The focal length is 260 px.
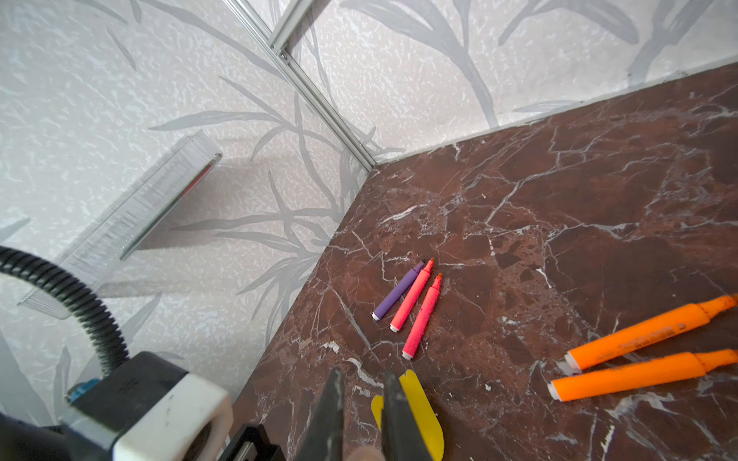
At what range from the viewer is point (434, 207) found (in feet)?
1.63

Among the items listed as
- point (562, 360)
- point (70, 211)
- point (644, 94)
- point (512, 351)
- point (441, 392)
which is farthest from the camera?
point (70, 211)

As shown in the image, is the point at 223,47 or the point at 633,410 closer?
the point at 633,410

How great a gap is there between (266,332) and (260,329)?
19mm

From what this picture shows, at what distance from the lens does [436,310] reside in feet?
1.20

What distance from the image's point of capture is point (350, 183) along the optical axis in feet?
2.69

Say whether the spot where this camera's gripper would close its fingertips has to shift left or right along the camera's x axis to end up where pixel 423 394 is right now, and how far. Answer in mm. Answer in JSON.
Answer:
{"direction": "right", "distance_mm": 73}

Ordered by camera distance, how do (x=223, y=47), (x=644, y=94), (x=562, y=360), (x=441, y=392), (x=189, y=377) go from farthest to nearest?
(x=223, y=47) > (x=644, y=94) > (x=441, y=392) > (x=562, y=360) > (x=189, y=377)

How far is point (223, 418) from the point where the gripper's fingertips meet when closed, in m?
0.06

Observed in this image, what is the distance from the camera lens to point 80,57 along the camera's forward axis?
1.544ft

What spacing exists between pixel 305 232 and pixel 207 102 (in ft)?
1.21

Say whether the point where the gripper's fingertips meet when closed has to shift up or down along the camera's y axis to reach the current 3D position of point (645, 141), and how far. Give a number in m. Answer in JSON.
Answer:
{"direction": "up", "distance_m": 0.152}

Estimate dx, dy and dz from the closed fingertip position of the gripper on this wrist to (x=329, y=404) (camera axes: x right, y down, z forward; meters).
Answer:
(-0.007, -0.005, -0.022)

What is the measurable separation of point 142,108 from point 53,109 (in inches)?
4.88

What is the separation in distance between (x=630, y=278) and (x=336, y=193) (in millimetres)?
655

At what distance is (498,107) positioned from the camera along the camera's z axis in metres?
0.51

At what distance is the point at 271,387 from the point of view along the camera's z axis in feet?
1.69

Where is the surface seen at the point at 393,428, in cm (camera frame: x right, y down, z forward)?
(0.8, 4.5, 6.3)

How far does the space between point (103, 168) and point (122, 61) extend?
0.20 metres

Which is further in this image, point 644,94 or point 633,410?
point 644,94

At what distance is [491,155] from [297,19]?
1.555ft

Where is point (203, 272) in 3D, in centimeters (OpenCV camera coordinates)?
(-35.5, 8.6, 59.3)

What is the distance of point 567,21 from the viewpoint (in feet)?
1.21

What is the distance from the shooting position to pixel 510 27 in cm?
40.5

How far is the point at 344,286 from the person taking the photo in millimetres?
548

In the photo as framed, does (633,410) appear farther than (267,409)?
No

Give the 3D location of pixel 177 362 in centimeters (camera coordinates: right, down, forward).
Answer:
(-39.7, 26.5, 56.8)
